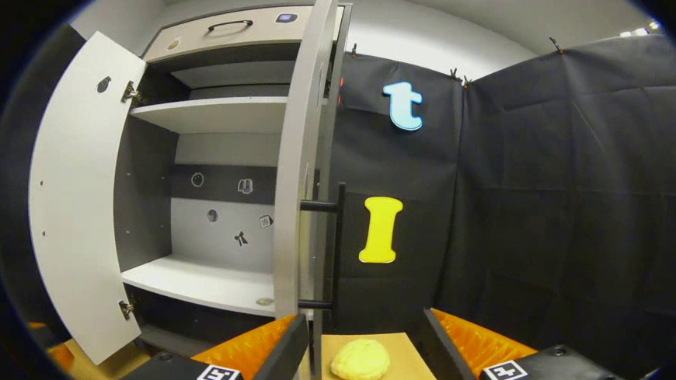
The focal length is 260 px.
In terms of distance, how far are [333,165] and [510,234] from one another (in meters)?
0.777

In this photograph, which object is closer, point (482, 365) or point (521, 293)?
point (482, 365)

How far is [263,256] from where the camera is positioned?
71.6 centimetres

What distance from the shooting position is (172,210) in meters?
0.696

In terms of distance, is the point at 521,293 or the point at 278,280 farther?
the point at 521,293

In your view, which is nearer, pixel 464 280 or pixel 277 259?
pixel 277 259

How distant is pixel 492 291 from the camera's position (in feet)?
2.563

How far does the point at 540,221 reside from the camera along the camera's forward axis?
0.637 meters

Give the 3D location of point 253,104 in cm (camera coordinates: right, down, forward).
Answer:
(-17.4, -19.8, 46.1)

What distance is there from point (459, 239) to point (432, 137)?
552mm

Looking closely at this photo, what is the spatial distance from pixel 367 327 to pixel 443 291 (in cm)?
42.6

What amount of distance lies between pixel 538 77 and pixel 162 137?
4.394 feet

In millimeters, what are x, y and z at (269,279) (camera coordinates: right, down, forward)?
(-191, 271, 617)

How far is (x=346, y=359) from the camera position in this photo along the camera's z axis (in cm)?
55.6

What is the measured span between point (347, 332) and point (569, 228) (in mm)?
1073

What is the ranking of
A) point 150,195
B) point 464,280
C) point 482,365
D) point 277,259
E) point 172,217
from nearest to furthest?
point 482,365 → point 277,259 → point 150,195 → point 172,217 → point 464,280

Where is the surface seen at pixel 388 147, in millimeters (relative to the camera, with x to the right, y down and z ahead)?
(218, -212, 1046)

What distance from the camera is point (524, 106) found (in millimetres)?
723

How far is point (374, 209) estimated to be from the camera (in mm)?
1042

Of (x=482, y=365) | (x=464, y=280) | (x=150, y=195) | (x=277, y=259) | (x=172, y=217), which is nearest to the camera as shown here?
(x=482, y=365)

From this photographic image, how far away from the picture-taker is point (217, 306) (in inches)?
16.58

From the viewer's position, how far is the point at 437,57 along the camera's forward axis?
3.777 ft

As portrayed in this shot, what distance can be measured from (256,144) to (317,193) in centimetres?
40.9
